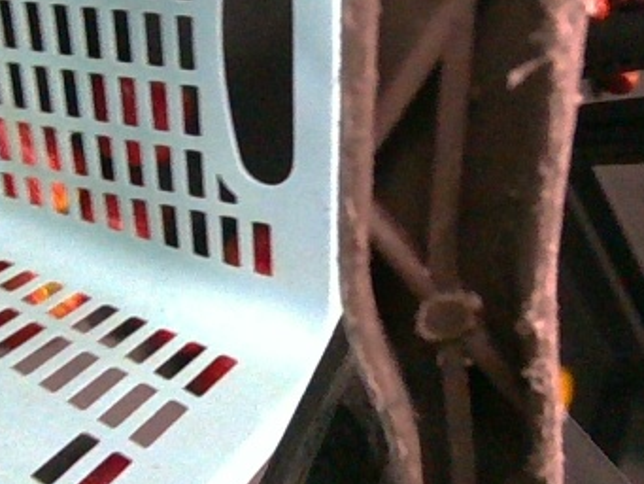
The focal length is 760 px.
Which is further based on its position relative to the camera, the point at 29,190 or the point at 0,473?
the point at 29,190

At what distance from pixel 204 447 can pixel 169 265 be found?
9.1 centimetres

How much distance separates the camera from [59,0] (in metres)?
0.297

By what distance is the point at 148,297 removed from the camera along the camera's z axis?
1.072ft

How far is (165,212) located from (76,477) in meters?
0.115

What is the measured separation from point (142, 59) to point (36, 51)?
2.24 inches

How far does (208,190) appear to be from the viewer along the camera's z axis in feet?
1.002

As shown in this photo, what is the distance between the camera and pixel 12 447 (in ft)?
0.865

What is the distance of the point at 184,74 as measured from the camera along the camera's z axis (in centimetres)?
28.6

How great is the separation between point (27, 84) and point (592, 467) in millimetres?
312

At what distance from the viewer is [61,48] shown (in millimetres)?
322

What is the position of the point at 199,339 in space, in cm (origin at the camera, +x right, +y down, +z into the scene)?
(-4.9, 3.8, 30.8)

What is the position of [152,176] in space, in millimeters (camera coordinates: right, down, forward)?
(-71, -28, 315)

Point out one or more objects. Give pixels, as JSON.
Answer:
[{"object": "brown handle", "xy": [469, 178]}]

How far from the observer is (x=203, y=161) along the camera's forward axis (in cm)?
30.3

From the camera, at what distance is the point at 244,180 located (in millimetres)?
298
